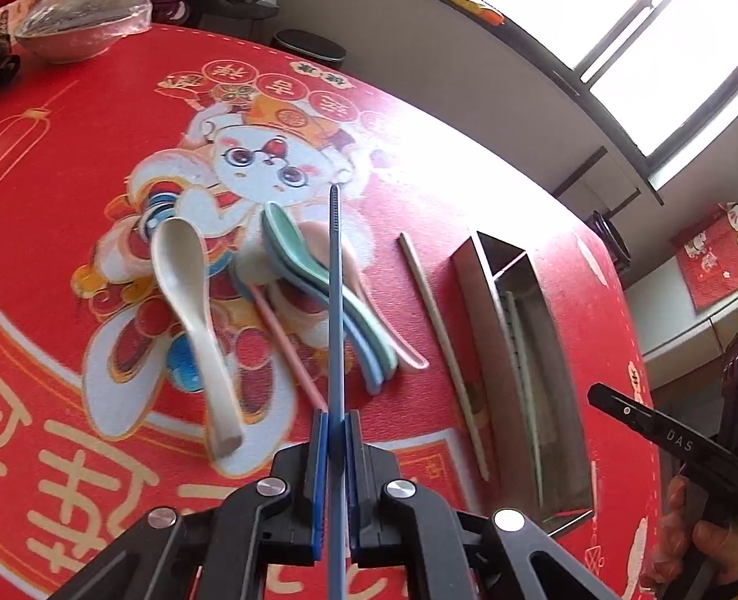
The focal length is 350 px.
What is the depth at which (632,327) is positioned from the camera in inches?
22.76

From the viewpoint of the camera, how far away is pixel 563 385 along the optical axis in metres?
0.293

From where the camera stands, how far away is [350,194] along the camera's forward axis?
1.071 ft

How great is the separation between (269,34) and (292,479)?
4.130 feet

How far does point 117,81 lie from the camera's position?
0.270m

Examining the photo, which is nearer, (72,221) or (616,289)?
(72,221)

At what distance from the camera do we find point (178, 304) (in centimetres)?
18.5

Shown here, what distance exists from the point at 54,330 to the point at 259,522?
185 millimetres

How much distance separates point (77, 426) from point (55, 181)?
19.7 centimetres

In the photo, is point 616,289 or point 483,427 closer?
point 483,427

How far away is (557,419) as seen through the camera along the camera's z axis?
288 millimetres

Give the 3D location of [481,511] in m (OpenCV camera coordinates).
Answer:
(0.089, 0.156, 0.223)

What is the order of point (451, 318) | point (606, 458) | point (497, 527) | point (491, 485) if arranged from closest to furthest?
point (497, 527)
point (491, 485)
point (451, 318)
point (606, 458)

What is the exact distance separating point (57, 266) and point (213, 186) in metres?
0.139

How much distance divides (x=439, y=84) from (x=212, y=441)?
131.1 cm

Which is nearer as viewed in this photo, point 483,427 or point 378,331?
point 378,331

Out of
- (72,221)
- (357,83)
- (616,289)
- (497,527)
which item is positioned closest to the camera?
(497,527)

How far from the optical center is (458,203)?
0.417 m

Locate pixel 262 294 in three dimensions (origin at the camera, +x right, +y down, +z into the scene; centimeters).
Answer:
(-7.1, -0.4, 22.9)

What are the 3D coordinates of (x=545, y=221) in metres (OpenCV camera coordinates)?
(0.308, -0.139, 0.551)

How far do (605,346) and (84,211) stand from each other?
643 mm

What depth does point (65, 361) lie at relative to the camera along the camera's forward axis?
0.471 feet

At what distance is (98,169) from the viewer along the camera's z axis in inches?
8.34
